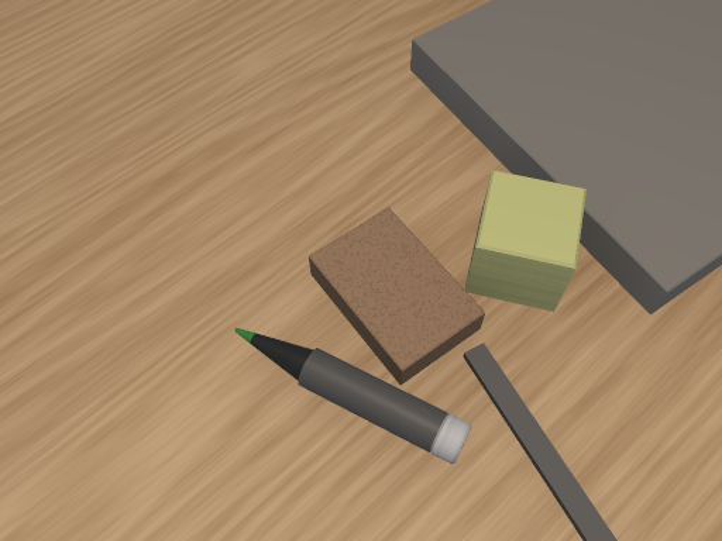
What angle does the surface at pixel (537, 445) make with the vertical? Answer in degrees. 89
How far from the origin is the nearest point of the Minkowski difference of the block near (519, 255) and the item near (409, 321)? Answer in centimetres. 0.7
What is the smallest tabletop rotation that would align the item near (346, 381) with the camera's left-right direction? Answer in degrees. 28
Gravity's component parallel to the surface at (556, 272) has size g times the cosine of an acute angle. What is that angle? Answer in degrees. 0
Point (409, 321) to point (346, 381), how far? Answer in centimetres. 3.9
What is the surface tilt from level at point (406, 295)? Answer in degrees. 0
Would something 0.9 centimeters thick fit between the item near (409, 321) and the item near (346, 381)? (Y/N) N.
